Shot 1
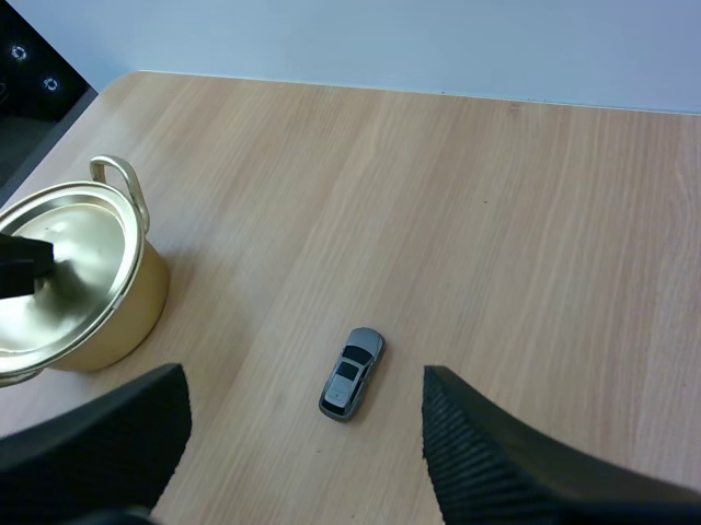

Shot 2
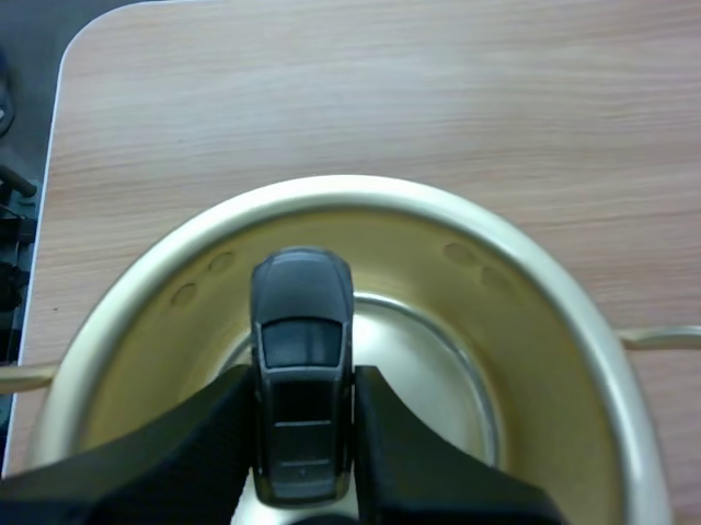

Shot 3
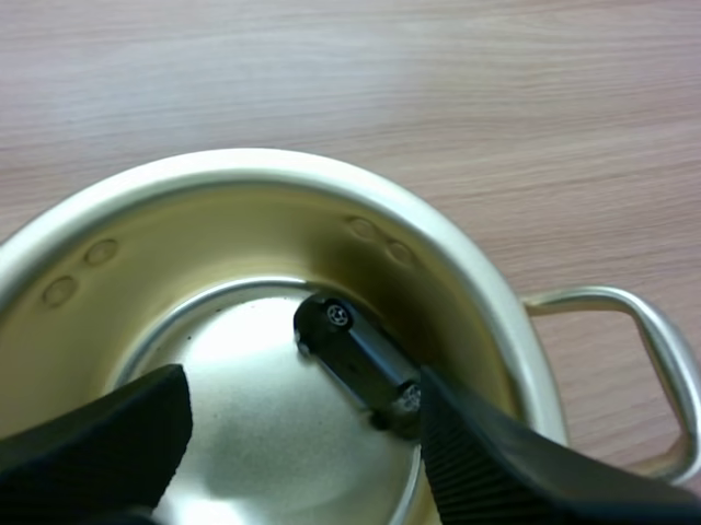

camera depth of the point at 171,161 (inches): 4.7
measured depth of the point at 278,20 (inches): 8.9
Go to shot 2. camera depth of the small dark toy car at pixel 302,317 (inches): 4.0
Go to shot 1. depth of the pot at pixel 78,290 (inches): 12.6
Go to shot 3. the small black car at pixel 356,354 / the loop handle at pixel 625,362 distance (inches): 5.0
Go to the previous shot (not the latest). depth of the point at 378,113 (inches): 8.9
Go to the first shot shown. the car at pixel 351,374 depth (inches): 11.4
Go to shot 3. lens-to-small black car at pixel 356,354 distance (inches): 6.2
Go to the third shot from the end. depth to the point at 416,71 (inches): 16.3
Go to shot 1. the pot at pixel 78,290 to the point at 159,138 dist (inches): 10.1
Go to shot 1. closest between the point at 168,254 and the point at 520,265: point at 520,265
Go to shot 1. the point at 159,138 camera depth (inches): 20.0
